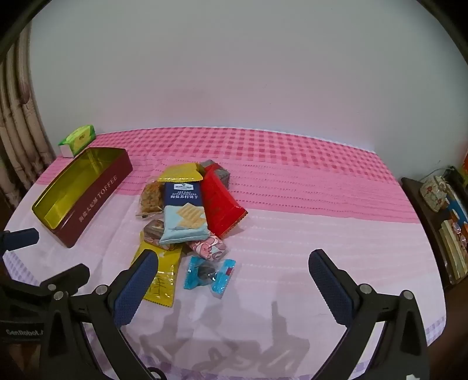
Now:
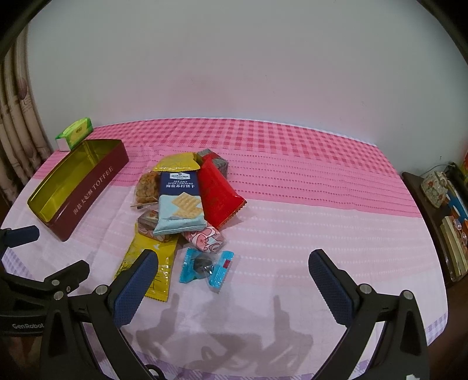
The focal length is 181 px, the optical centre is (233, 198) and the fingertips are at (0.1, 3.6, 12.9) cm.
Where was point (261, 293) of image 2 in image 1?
[261, 299]
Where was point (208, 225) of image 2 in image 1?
[211, 234]
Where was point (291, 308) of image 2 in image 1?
[288, 313]
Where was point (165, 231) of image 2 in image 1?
[170, 241]
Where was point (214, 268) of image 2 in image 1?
[217, 275]
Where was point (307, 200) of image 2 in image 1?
[306, 209]
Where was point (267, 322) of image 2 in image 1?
[265, 326]
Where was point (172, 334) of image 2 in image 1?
[175, 337]
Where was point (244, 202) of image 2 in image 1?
[245, 213]
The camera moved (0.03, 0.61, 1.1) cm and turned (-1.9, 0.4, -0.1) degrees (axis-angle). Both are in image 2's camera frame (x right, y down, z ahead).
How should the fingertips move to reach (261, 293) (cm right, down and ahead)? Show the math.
In image 1: (261, 299)
Lens distortion: too large to triangulate
Depth ≈ 18.0 cm
Right of the camera ≈ 3.2 cm
Down from the camera ≈ 10.6 cm
From the fingertips = (right, down, depth) − fingertips = (3.2, 10.6, 18.0) − (0.1, 3.6, 12.9) = (3.1, 7.0, 5.1) cm
Between the fingers? no
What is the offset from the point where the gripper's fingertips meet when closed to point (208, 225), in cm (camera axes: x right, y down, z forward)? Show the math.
In image 1: (211, 234)
Lens distortion: small
Without the rotation = (211, 234) rotated by (1.9, -0.4, 0.1) degrees = (210, 228)
Disparity in y = 228 − 225 = 3 px, too small to triangulate
Depth ≈ 21.1 cm
Right of the camera = (x − centre x) × depth / focal length = (208 − 233) × 21.1 / 181 = -2.9 cm
Down from the camera = (y − centre y) × depth / focal length = (225 − 198) × 21.1 / 181 = 3.1 cm
From the fingertips = (right, down, depth) − fingertips = (-2.9, 3.1, 21.1) − (0.1, 3.6, 12.9) = (-3.0, -0.5, 8.2) cm
Between the fingers? no
